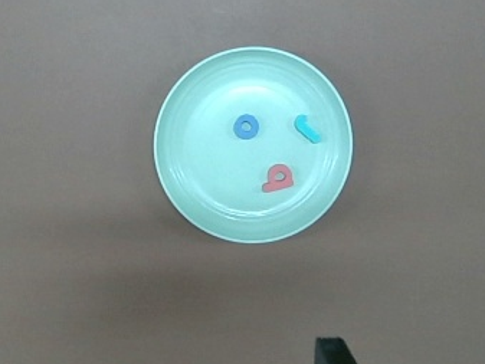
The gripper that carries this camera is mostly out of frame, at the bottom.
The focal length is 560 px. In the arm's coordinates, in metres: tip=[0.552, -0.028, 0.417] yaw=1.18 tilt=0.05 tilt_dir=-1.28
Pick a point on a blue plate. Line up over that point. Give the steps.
Blue plate: pixel (251, 131)
Going straight down, the gripper lands at: (194, 150)
Gap right in the picture ~ 0.060 m
Gap up in the picture ~ 0.018 m
Picture right, in the arm's axes = (cos(yaw), sin(yaw)) = (cos(1.18), sin(1.18)) = (0.381, 0.925)
Picture up, in the arm's axes = (-sin(yaw), cos(yaw)) = (-0.925, 0.381)
Move = gap right * picture right + gap up * picture up = 0.060 * (0.381, 0.925) + 0.018 * (-0.925, 0.381) = (0.006, 0.062) m
Goal = tip + move = (0.552, -0.028) + (0.006, 0.062) = (0.558, 0.034) m
Length of the move = sqrt(0.006**2 + 0.062**2) = 0.062 m
Lined up to begin with (within 0.02 m)? 0.062 >= 0.02, so no
